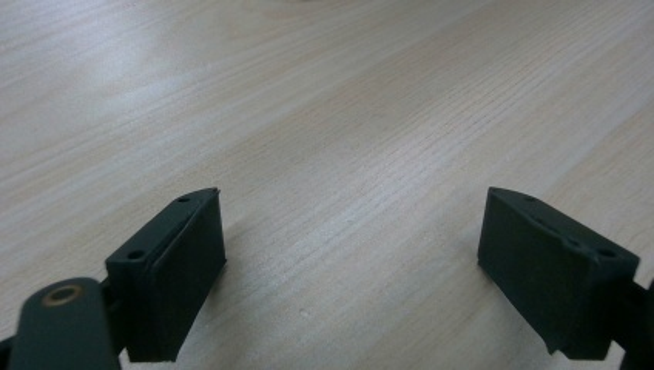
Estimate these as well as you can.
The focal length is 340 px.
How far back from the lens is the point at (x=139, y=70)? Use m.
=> The point at (x=139, y=70) appears at a camera distance of 0.149m.
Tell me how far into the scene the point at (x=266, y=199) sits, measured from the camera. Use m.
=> The point at (x=266, y=199) lies at roughly 0.119m from the camera.
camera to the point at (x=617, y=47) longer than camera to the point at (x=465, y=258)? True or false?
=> True
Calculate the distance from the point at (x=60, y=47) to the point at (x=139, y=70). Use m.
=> The distance from the point at (x=60, y=47) to the point at (x=139, y=70) is 0.043m.
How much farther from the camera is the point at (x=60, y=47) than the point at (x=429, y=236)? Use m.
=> The point at (x=60, y=47) is more remote from the camera than the point at (x=429, y=236) by 0.042m.
